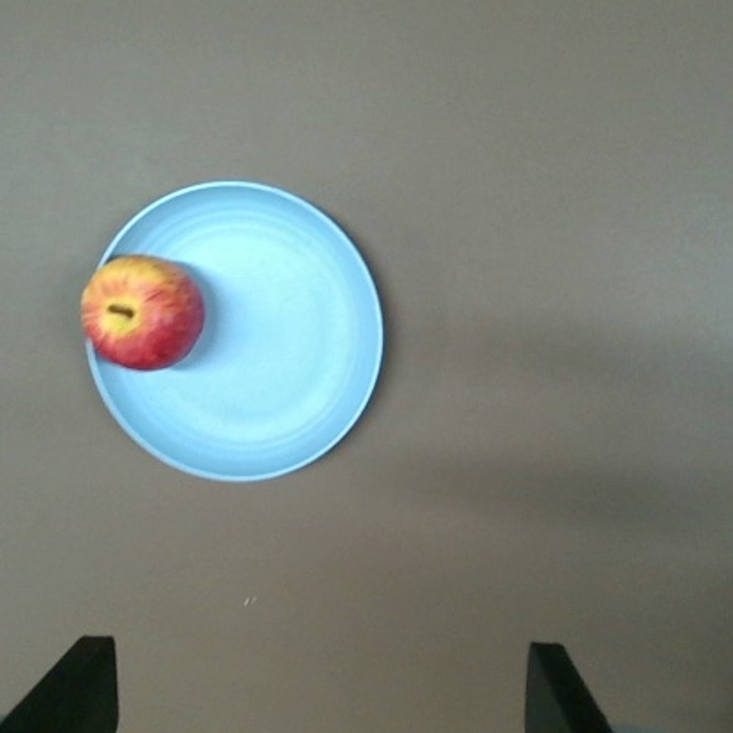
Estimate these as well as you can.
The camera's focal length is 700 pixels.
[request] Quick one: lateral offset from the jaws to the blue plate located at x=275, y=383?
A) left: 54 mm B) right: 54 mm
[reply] A
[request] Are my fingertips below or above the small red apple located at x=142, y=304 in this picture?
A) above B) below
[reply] B
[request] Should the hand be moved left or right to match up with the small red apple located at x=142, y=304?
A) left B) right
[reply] A
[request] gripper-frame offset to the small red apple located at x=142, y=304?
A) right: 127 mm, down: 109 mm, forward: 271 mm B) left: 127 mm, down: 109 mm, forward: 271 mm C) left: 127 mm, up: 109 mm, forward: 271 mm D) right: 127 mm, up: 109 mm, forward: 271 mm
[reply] C
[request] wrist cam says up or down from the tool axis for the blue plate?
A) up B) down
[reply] A
